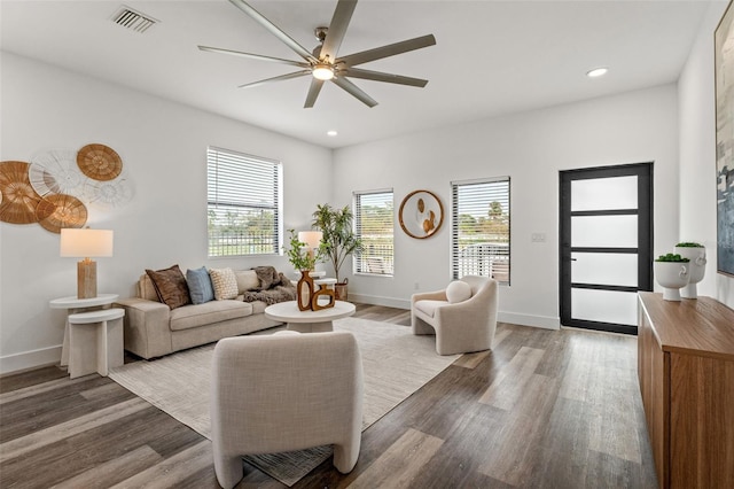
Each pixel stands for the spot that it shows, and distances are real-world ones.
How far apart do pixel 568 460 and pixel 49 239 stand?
4725 millimetres

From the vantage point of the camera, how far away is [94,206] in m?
3.73

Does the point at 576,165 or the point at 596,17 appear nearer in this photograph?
the point at 596,17

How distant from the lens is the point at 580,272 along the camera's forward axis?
14.9ft

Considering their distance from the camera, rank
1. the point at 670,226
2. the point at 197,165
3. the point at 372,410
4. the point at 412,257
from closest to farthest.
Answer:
the point at 372,410
the point at 670,226
the point at 197,165
the point at 412,257

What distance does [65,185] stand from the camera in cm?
355

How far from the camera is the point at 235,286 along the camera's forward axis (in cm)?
452

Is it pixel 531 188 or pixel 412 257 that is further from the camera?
pixel 412 257

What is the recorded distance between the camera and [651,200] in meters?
4.07

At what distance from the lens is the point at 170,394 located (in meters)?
2.75

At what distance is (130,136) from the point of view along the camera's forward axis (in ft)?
13.2

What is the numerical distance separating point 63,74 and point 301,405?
423 cm

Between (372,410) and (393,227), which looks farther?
(393,227)

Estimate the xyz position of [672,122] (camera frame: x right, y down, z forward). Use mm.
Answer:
(3431, -1371, 3893)

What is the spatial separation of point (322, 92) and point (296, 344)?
3.44m

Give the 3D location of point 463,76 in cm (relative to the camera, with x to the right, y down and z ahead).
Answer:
(104, -180, 371)

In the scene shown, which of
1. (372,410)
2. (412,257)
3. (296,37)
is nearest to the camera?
(372,410)

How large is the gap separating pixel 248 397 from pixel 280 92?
3.56m

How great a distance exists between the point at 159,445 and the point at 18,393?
1740mm

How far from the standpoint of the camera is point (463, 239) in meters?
5.48

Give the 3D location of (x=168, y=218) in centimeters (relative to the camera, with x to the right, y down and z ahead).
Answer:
(-252, -33, 438)

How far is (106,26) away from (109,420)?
304 cm

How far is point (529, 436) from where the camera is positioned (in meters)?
2.13
